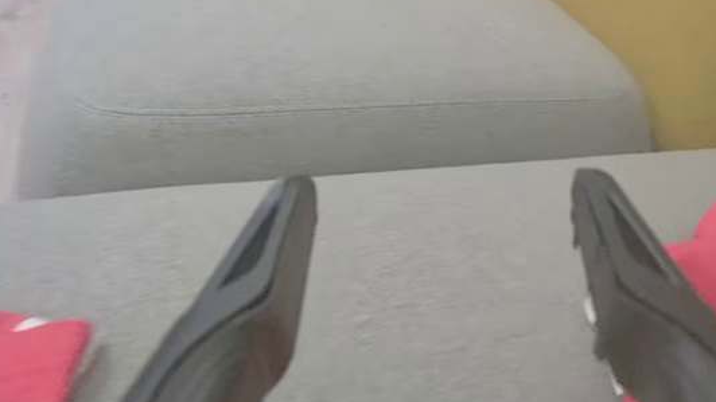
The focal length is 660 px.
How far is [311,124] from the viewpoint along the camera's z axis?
1.698ft

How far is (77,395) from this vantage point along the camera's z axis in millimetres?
249

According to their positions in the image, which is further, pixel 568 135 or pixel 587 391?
pixel 568 135

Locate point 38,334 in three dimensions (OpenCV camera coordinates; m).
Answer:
(-0.110, 0.046, 0.248)

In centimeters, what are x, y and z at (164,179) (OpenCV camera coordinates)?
(-13.8, -1.7, 49.6)

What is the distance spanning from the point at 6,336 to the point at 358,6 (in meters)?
0.443

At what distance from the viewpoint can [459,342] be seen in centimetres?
27.7

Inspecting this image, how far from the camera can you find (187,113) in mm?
494

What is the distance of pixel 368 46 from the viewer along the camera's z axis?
1.845 ft

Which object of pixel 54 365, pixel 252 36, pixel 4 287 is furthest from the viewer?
pixel 252 36

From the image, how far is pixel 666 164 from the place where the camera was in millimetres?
434

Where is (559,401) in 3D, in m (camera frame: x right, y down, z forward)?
(0.078, 0.078, 0.255)

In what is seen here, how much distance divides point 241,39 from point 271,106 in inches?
2.94

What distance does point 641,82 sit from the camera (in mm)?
685

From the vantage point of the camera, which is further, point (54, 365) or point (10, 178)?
point (10, 178)

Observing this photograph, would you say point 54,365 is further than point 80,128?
No

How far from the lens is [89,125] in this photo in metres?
0.490

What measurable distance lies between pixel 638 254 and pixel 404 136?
461mm

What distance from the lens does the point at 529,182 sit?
15.46 inches

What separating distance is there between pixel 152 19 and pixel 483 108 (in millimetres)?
288

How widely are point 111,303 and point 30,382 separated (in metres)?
0.055

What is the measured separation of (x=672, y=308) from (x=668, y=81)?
658 mm

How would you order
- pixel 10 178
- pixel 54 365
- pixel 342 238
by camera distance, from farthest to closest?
pixel 10 178 → pixel 342 238 → pixel 54 365
